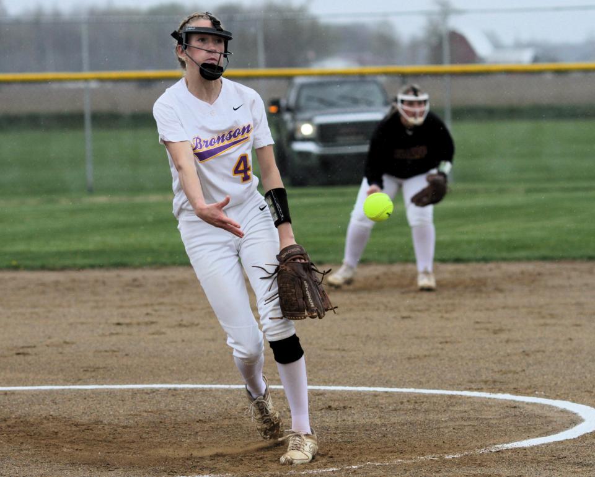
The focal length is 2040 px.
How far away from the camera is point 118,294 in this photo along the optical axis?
18.1 m

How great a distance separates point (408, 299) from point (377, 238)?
755 centimetres

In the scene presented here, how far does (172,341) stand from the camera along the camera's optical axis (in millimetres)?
14031

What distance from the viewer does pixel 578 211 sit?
90.1ft

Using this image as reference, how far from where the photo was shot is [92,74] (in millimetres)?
30812

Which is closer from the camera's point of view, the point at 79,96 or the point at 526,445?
the point at 526,445

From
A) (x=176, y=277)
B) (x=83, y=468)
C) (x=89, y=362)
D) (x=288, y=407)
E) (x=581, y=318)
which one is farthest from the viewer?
(x=176, y=277)

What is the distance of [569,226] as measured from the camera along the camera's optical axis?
25016 millimetres

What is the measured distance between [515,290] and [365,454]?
9461 millimetres

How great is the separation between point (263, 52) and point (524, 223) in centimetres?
967

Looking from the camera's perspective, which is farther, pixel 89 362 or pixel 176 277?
pixel 176 277

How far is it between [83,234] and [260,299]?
1727 centimetres

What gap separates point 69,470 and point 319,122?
25.8m

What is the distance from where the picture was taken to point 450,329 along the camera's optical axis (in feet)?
47.4

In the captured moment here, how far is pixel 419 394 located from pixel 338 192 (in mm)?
21142

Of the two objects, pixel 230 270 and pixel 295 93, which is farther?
pixel 295 93

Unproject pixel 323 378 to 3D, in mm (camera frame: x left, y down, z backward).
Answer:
(-147, 800, -11672)

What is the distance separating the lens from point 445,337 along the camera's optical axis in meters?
13.9

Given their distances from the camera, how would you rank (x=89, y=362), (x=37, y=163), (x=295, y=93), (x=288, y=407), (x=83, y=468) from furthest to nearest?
(x=37, y=163) → (x=295, y=93) → (x=89, y=362) → (x=288, y=407) → (x=83, y=468)

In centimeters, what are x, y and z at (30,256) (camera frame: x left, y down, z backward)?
(296, 20, -2261)

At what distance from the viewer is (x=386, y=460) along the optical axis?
8.13 metres

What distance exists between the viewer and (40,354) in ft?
43.6

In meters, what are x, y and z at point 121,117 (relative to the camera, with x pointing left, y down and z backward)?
(3.49, -2.40, -40.37)
